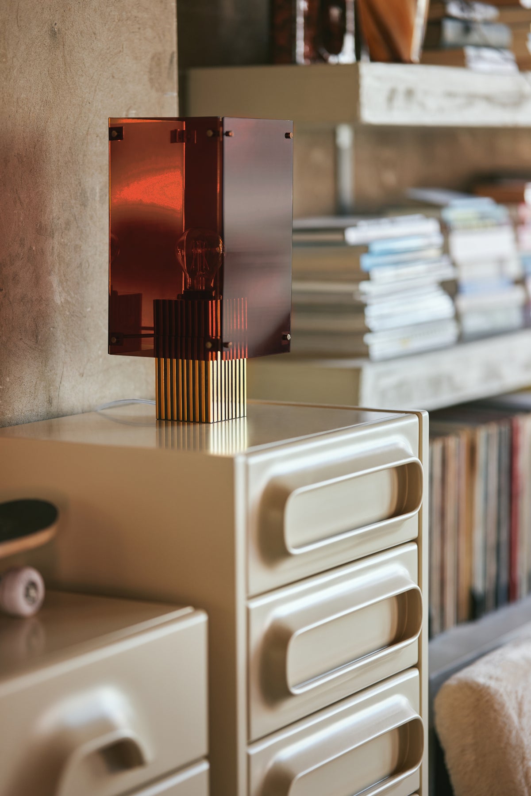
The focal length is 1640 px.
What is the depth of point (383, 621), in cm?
231.0
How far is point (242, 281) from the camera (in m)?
2.291
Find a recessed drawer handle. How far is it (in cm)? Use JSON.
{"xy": [339, 502], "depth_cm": 221.4}
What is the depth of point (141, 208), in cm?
230.6
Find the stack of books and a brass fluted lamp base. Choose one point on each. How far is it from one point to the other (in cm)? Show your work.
Stack of books: pixel (371, 287), depth ≈ 301.1 cm
Brass fluted lamp base: pixel (201, 389), depth ≈ 229.4 cm
Offset in the image plane ≈ 34.3 cm
Depth offset = 301.1 - 229.4 = 71.7 cm
Total distance = sqrt(offset in the image plane^2 + depth offset^2) = sqrt(34.3^2 + 71.7^2) = 79.5 cm
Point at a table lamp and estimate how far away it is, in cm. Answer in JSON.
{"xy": [199, 253], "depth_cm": 227.0}
